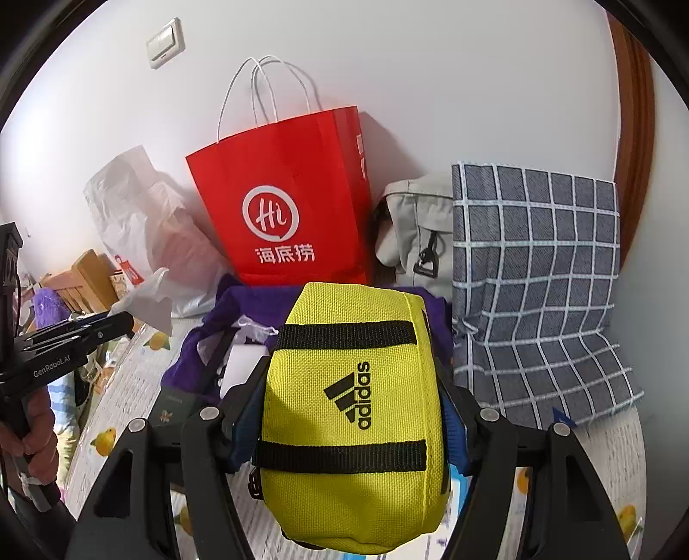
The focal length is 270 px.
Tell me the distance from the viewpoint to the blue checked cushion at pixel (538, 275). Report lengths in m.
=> 0.250 m
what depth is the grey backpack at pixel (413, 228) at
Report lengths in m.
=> 0.330 m
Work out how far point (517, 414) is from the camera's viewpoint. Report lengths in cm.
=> 21.2 cm
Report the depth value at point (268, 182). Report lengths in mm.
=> 305 mm
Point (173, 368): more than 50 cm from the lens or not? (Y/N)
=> N
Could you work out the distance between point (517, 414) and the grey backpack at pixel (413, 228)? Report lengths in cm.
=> 25.5 cm
